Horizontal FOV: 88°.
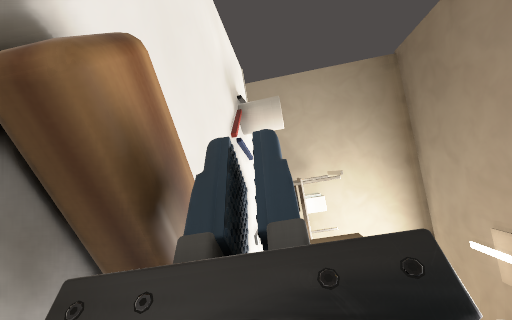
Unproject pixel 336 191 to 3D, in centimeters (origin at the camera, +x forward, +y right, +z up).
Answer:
(413.0, 124.9, -48.9)

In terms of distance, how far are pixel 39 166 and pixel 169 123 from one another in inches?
2.19

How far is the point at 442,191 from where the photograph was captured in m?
3.55

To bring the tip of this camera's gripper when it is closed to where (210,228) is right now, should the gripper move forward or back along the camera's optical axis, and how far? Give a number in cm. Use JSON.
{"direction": "back", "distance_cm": 4.9}

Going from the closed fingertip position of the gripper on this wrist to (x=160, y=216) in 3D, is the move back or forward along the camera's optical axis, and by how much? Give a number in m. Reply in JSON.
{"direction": "back", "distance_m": 0.022}

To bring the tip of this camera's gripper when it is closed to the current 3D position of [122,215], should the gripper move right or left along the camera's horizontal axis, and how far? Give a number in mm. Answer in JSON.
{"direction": "left", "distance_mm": 48}

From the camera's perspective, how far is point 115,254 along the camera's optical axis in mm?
111

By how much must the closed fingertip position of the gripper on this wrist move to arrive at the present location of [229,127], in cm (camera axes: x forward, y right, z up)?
(39.7, -4.9, 6.6)

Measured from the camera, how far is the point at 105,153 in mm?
90

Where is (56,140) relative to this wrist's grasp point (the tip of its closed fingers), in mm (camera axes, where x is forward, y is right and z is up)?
(-44, -62, 8)

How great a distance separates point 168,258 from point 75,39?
0.09 m

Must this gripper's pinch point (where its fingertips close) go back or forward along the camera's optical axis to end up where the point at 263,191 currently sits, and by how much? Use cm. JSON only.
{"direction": "back", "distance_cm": 4.1}

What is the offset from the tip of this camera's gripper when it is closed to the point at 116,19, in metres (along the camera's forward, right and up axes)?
(0.045, -0.089, 0.095)

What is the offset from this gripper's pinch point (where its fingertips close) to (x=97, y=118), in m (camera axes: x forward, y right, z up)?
(-0.046, -0.048, 0.015)

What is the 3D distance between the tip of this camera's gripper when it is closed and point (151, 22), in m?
0.18

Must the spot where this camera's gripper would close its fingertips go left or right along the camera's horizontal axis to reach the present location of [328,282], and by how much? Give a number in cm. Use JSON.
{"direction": "right", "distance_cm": 1.9}

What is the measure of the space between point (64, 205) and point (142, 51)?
71 millimetres

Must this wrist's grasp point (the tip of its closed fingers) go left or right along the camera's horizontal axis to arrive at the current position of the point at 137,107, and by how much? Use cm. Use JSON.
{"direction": "left", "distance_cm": 4.3}

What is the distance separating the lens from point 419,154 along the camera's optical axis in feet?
13.03

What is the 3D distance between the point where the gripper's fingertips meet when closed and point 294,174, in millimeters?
4134
